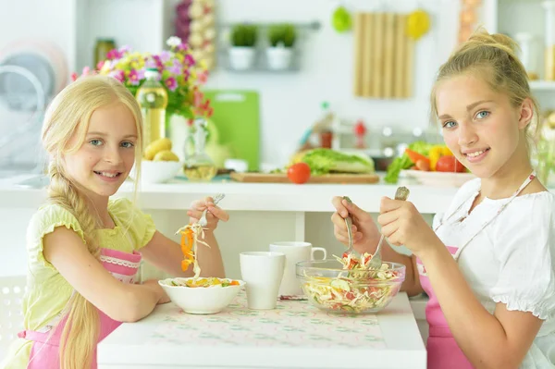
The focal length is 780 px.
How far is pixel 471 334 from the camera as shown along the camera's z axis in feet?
4.22

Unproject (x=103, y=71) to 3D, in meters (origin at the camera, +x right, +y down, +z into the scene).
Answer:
(-0.56, -0.36, 2.50)

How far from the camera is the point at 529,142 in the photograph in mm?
1496

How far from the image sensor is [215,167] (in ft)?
7.94

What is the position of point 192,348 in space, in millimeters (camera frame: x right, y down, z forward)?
(-120, 232, 1106)

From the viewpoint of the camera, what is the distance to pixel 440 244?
4.30ft

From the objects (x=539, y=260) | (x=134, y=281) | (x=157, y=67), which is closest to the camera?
(x=539, y=260)

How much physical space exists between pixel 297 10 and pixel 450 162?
9.87 feet

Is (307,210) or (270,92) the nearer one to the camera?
(307,210)

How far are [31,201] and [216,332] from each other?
0.89m

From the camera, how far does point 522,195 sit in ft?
4.56

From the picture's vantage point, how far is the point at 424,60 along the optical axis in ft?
16.6

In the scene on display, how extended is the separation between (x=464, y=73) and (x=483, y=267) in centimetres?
35

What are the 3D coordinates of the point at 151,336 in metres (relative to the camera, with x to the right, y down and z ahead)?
(-0.19, 0.23, 1.18)

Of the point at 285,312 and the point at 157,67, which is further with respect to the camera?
the point at 157,67

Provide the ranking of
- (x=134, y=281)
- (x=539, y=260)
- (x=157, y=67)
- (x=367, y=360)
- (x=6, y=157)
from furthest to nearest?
1. (x=6, y=157)
2. (x=157, y=67)
3. (x=134, y=281)
4. (x=539, y=260)
5. (x=367, y=360)

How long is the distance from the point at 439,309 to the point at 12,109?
3641 millimetres

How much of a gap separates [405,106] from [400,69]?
0.25 meters

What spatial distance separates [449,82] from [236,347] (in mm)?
648

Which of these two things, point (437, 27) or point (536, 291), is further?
point (437, 27)

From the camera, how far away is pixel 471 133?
1.38 meters

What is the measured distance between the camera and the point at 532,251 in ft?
4.28

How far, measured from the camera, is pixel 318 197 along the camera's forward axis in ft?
6.10
